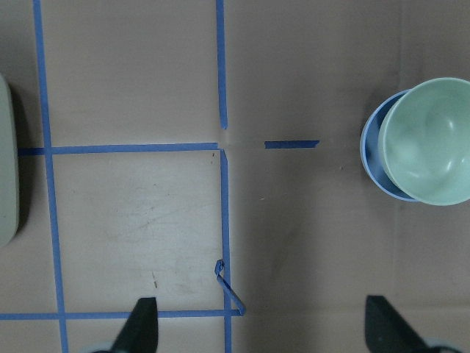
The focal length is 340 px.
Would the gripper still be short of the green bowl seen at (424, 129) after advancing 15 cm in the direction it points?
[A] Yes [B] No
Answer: A
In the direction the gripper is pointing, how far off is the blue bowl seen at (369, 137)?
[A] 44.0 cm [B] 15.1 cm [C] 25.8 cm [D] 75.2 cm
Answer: C
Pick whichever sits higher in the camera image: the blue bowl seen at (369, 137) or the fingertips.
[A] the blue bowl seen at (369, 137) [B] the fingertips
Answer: A
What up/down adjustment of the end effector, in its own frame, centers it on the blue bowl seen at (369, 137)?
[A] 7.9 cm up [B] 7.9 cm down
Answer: A
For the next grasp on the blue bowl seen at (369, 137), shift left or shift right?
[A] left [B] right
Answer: B
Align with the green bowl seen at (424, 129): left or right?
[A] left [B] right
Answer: B
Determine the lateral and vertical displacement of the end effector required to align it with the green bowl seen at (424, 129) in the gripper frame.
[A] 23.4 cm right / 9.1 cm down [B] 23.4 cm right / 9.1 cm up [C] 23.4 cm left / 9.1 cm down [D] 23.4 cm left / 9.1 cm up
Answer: B
